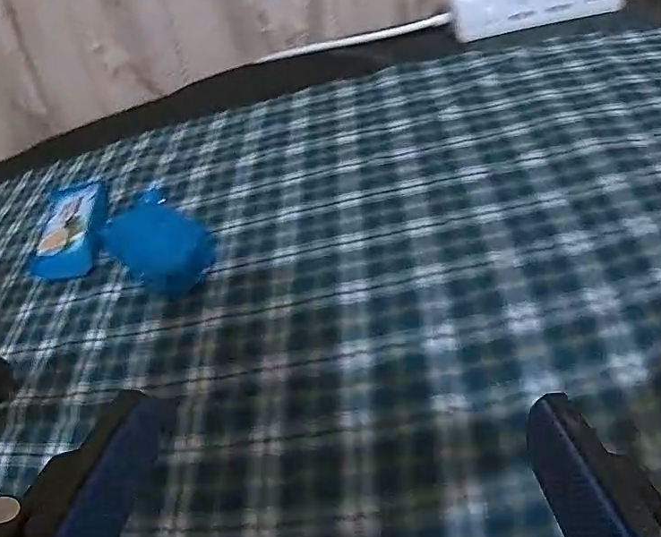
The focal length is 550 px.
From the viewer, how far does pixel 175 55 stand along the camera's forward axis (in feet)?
1.69

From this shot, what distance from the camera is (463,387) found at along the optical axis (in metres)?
0.22

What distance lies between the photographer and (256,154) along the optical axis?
0.41 m

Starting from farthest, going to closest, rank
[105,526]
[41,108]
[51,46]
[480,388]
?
[41,108], [51,46], [480,388], [105,526]

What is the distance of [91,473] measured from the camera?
0.08 meters

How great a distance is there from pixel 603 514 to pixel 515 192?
24.9 cm

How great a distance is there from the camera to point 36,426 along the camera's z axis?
259 mm

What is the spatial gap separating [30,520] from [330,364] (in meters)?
0.18

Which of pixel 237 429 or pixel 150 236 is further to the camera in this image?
pixel 150 236

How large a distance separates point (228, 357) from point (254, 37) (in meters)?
0.36

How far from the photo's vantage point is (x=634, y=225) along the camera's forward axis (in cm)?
25.4

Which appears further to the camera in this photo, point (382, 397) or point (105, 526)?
point (382, 397)

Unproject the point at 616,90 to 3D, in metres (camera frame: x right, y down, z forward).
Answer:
(0.209, -0.128, 0.349)

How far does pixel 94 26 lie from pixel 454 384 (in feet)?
1.60

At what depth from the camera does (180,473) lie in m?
0.22

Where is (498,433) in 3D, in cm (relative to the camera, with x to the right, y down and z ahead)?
(6.4, 6.4, 19.9)

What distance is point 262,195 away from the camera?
0.36m
